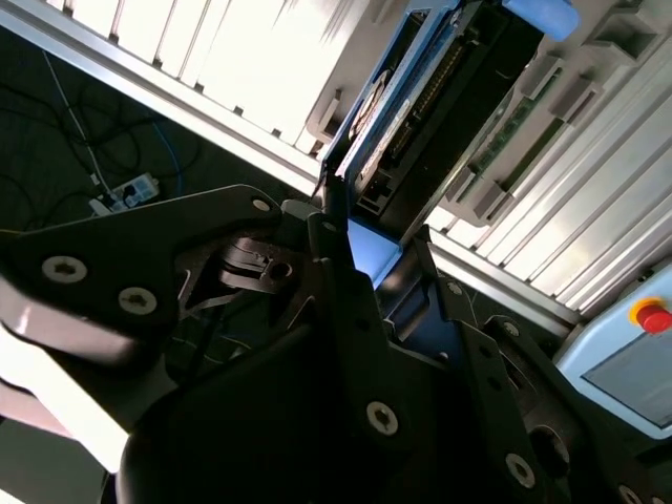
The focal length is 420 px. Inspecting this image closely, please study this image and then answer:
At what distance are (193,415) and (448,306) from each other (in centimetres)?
7.4

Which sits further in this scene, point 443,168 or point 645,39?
point 645,39

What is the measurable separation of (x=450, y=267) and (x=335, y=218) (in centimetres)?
36.4

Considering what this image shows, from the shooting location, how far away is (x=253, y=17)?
34.5cm

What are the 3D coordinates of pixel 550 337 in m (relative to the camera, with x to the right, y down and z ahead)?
(0.283, 0.115, 0.540)

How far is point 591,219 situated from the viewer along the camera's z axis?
0.429 m

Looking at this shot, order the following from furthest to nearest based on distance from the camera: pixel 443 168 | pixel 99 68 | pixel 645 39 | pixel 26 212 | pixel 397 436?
pixel 26 212
pixel 99 68
pixel 645 39
pixel 443 168
pixel 397 436

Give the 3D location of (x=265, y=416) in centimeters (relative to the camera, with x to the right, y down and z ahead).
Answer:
(-1.1, 2.7, 6.6)

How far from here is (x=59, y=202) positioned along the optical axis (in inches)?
52.16

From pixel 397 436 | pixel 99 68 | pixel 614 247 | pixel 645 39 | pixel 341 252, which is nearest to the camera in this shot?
pixel 397 436

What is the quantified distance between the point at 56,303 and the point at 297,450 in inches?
1.68

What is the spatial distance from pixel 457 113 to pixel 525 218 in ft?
1.136

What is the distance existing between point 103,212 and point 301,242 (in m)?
1.431

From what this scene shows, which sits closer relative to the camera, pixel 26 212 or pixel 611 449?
pixel 611 449

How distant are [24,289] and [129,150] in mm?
1344

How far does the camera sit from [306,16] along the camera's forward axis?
0.343 metres

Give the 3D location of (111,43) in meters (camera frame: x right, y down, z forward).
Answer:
(-0.193, -0.179, 0.357)

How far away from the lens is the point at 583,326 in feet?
1.563

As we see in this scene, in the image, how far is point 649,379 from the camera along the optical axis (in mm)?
490

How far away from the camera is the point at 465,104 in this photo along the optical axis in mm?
123

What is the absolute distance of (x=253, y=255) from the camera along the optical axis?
10.6 centimetres

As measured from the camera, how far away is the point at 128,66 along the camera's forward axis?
0.365 meters

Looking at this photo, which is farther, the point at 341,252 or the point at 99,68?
the point at 99,68
